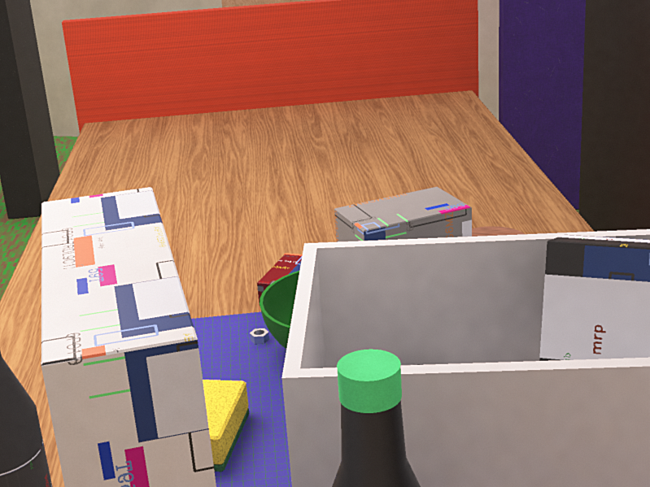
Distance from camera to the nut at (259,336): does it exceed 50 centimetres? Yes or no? Yes
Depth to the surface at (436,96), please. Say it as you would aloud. One hundred eighty-one centimetres
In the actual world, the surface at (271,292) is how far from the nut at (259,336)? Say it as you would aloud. Four centimetres
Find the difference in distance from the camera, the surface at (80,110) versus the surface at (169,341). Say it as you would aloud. One hundred forty centimetres
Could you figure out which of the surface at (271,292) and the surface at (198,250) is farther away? The surface at (198,250)
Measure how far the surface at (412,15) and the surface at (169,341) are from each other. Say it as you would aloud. One hundred forty-seven centimetres
